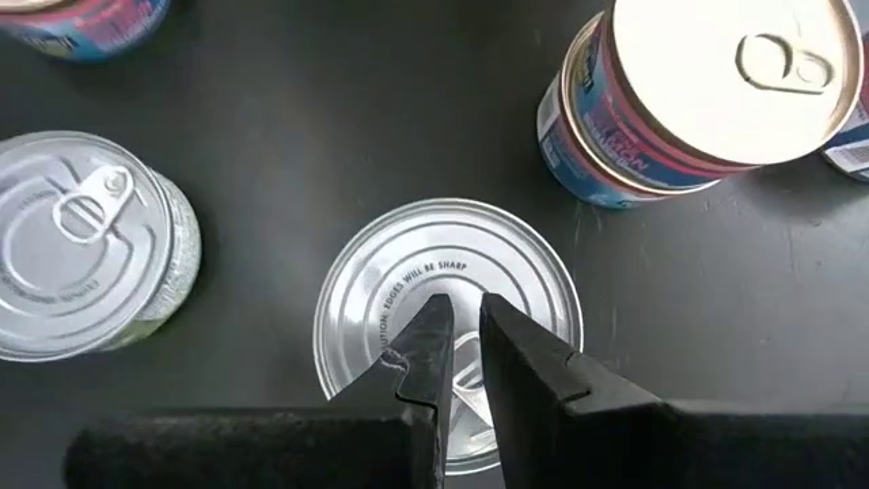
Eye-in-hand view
With pixel x growing to the right, is the salmon can at 716,95's x-coordinate smaller or larger than the gripper's in the camera image?
larger
Numbering the items starting from the image's left edge, which gets number 1, the silver-lidded can at 101,245 or the salmon can at 716,95?
the silver-lidded can
Which direction in the camera image, right or left, would you advise sending the gripper so it ends up farther from the silver-lidded can at 101,245?
right
